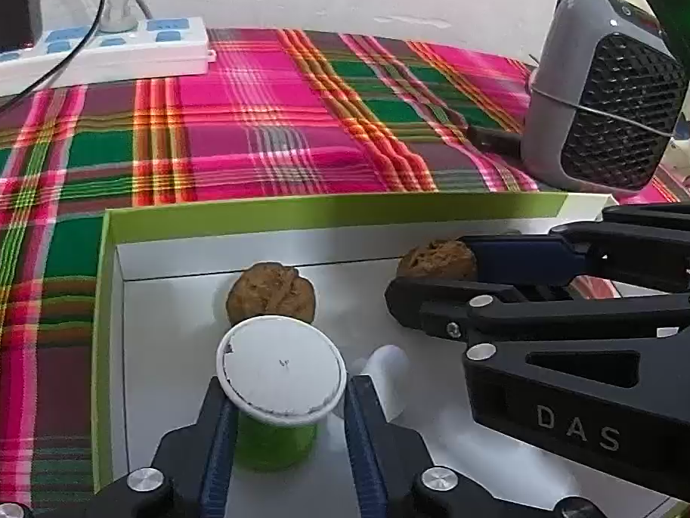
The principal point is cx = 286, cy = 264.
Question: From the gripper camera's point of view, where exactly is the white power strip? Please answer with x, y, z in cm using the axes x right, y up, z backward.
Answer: (-8.6, 15.7, -29.0)

